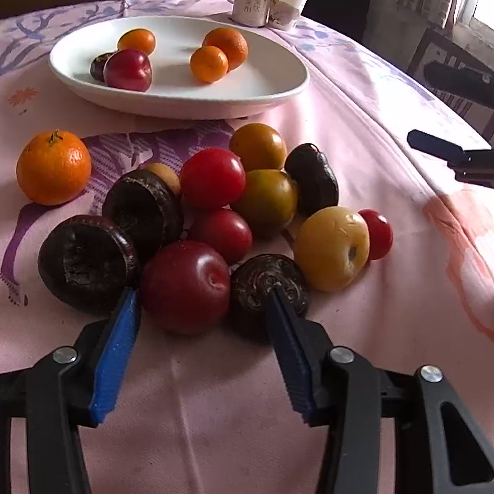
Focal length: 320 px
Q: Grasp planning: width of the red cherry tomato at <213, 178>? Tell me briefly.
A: Around 32 millimetres, I'd say.
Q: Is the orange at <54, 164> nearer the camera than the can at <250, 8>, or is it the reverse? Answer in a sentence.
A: The orange is in front.
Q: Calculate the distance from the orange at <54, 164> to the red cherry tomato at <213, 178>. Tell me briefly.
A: Approximately 86 millimetres.
